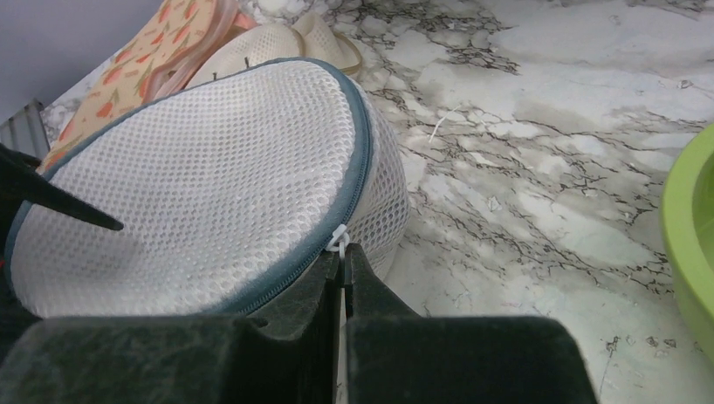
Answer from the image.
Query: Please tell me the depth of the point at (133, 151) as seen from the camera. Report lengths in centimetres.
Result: 18.9 centimetres
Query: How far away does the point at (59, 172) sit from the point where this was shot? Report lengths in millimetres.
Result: 181 millimetres
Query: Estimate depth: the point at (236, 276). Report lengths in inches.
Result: 5.1 inches
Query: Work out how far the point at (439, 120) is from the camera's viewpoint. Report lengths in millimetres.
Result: 294 millimetres
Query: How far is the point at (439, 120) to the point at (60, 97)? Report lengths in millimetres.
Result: 590 millimetres
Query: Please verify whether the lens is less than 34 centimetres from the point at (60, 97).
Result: No
